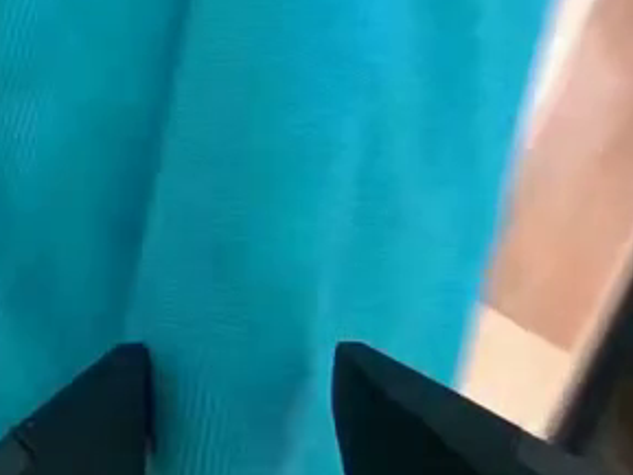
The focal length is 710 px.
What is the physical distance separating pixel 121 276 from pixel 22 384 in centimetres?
2.4

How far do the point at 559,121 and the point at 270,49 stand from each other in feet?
0.292

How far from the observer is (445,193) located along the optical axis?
0.491 feet

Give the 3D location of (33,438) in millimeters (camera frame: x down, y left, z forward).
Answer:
(21, 29, 68)

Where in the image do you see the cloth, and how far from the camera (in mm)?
(309,119), 119 mm

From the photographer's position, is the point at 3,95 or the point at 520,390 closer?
the point at 3,95

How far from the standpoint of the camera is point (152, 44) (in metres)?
0.119

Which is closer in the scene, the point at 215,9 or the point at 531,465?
the point at 531,465

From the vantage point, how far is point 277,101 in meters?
0.117

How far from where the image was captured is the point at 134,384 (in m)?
0.087

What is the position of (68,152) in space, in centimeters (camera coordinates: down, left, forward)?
(-1.4, 4.1, 11.4)

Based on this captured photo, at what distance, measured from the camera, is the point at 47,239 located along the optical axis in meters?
0.113

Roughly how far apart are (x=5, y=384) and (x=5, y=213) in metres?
0.028

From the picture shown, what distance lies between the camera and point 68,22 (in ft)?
0.370

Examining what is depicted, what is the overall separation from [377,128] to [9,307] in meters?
0.072

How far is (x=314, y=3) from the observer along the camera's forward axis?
11.9 centimetres

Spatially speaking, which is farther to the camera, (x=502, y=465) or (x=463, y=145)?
(x=463, y=145)

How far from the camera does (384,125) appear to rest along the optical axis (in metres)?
0.135
